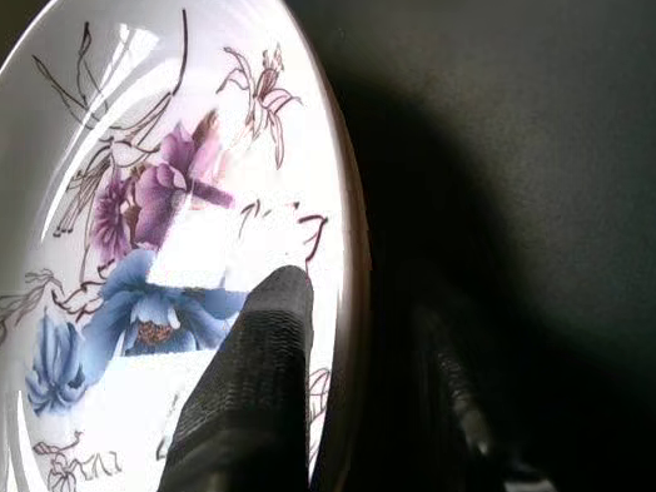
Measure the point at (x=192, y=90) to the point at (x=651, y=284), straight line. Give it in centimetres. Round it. 13
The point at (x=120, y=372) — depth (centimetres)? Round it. 15
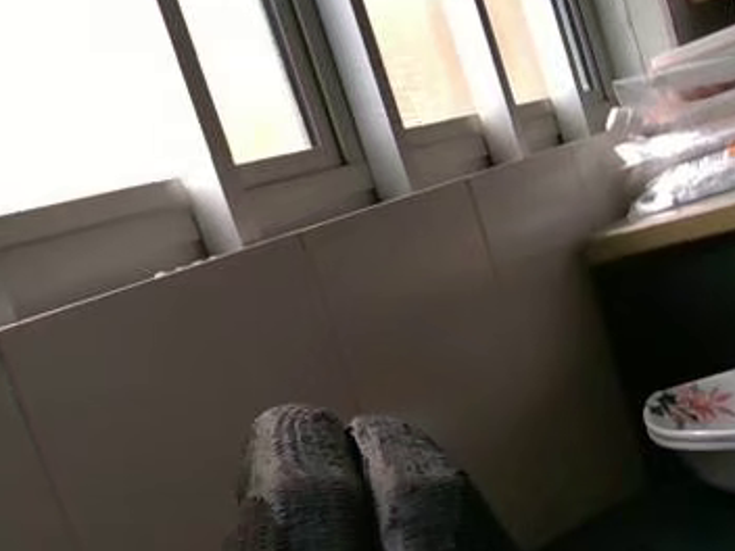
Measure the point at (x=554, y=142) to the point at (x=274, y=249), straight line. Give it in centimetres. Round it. 55
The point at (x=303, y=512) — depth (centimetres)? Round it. 7
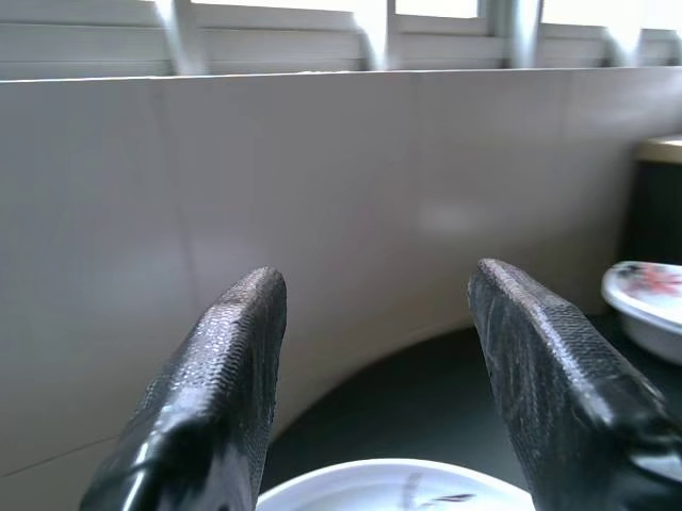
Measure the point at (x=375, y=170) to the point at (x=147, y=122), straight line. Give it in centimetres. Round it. 16
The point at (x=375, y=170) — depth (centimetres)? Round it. 33
